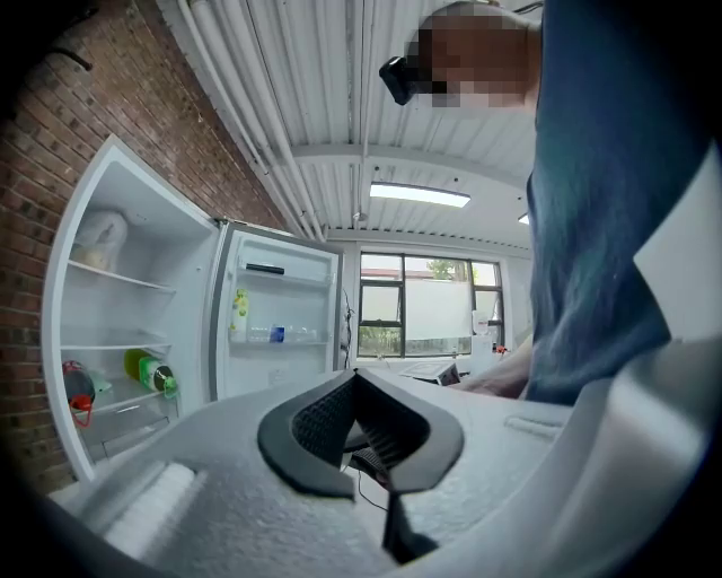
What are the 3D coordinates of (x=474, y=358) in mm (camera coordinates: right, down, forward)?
(2226, 1385, 2820)

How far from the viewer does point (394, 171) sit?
5.984 feet

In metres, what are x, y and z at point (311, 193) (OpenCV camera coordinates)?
(-0.709, -1.386, 2.277)

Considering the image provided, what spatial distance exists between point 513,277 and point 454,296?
5.941ft

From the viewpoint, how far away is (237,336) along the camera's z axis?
16.86 inches

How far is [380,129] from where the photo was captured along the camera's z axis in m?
1.30

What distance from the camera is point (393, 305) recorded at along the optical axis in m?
3.42

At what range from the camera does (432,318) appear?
3.39 m

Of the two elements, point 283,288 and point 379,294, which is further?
point 379,294

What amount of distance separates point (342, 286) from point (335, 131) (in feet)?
5.51

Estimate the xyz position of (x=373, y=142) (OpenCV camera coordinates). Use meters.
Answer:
(0.145, -1.513, 1.461)

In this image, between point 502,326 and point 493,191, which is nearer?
point 493,191

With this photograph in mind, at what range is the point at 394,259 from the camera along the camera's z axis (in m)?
3.55

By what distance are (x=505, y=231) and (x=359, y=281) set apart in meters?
3.31

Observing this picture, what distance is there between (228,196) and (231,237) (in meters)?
1.05

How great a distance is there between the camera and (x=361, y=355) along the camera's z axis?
10.800 ft

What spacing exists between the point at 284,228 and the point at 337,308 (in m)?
2.15

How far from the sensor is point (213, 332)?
43.5 cm

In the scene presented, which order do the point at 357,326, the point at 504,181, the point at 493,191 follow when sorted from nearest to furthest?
the point at 504,181, the point at 493,191, the point at 357,326

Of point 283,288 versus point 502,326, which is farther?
point 502,326

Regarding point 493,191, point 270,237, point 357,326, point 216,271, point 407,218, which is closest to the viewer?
point 216,271

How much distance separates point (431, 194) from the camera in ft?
5.36

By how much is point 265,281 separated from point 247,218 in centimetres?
131.6
